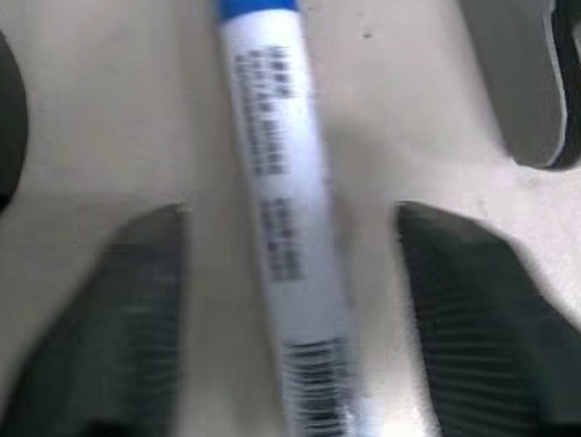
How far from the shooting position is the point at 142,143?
4.27 inches

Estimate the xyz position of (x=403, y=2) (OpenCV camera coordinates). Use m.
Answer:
(0.020, -0.039, 0.114)

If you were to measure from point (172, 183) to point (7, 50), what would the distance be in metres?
0.036

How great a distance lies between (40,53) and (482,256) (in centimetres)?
8.0

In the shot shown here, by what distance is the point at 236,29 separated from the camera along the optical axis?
102mm

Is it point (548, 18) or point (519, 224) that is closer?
point (548, 18)

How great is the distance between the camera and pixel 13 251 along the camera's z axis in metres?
0.105

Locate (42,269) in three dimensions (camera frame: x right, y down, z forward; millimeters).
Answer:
(-42, 9, 105)

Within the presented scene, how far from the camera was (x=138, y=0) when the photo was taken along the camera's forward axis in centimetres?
11.0

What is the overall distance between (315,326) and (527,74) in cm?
5.2

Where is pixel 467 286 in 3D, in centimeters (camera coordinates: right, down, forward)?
(2.3, 0.9, 8.6)

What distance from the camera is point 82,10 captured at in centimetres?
10.8

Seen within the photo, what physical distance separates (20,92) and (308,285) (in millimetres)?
58

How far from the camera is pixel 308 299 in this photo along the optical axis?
0.326ft

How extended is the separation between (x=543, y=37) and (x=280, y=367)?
0.211 ft

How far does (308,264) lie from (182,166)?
29 millimetres

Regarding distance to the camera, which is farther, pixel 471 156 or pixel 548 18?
pixel 471 156

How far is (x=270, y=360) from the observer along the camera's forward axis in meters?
0.109

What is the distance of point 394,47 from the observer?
0.373ft

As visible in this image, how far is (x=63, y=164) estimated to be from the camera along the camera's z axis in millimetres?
107
